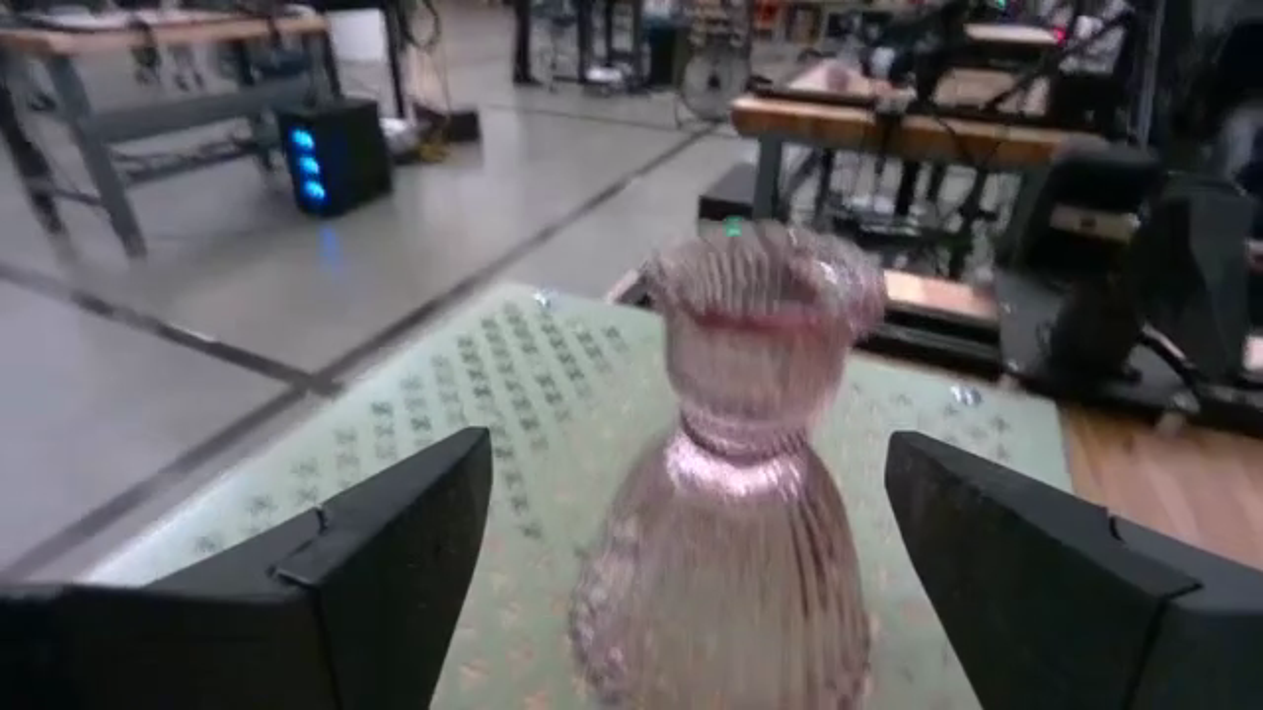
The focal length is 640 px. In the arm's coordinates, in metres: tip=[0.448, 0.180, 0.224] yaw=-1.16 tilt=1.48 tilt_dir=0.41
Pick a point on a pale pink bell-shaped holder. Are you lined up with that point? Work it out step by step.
Pale pink bell-shaped holder: pixel (750, 474)
Where the gripper would land if it went straight down: (694, 472)
Offset right in the image ≈ 0.011 m
Offset up in the image ≈ 0.006 m
Image right, in the arm's axes = (cos(yaw), sin(yaw)) = (cos(-1.16), sin(-1.16)) = (0.399, -0.917)
Image up, in the arm's axes = (-sin(yaw), cos(yaw)) = (0.917, 0.399)
Move = offset right * image right + offset up * image up = 0.011 * (0.399, -0.917) + 0.006 * (0.917, 0.399) = (0.010, -0.008) m
Goal = tip + move = (0.448, 0.180) + (0.010, -0.008) = (0.458, 0.172) m
Length of the move = sqrt(0.010^2 + (-0.008)^2) = 0.013 m
Lined up (within 0.02 m)? 0.013 < 0.02, so yes
